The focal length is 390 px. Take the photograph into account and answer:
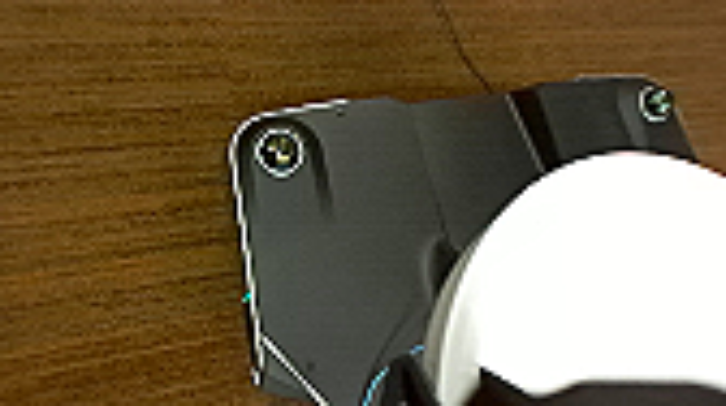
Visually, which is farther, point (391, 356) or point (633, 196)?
point (391, 356)

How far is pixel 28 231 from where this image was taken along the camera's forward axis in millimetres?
610

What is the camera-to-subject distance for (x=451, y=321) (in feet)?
0.431

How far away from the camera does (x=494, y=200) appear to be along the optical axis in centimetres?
52.4

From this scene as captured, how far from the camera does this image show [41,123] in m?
0.640

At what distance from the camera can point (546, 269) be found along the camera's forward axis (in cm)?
13.7

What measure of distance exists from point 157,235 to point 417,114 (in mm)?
389

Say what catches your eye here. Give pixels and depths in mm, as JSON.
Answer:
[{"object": "white round dish", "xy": [607, 269], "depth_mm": 141}]

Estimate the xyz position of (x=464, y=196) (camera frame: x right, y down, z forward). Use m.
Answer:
(0.134, -0.009, 0.518)

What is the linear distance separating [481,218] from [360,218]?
16.9cm

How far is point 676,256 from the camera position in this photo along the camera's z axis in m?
0.145

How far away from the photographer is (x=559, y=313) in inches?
5.35

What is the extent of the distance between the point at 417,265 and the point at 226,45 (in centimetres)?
45.5

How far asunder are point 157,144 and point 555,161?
1.813ft

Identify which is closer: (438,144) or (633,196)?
(633,196)

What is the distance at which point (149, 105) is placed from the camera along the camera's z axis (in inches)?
23.10

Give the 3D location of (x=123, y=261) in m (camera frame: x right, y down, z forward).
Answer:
(-0.335, 0.082, 0.548)

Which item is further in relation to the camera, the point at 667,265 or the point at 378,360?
the point at 378,360
